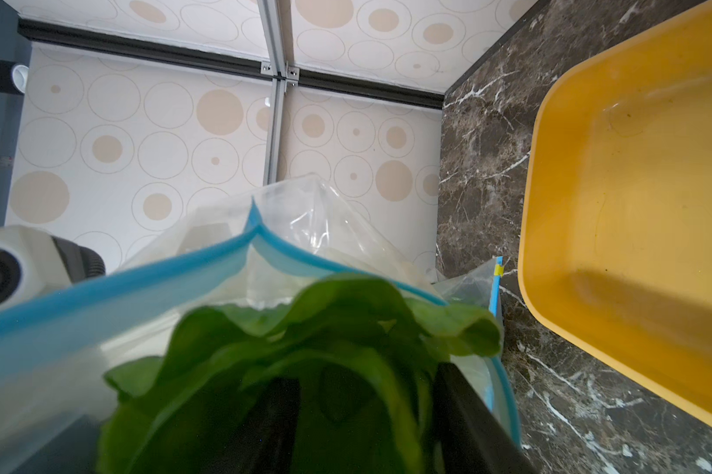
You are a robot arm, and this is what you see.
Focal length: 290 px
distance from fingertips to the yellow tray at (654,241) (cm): 32
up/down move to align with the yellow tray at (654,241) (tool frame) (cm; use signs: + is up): -6
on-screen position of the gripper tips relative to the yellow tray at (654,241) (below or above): below
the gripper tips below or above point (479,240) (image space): below
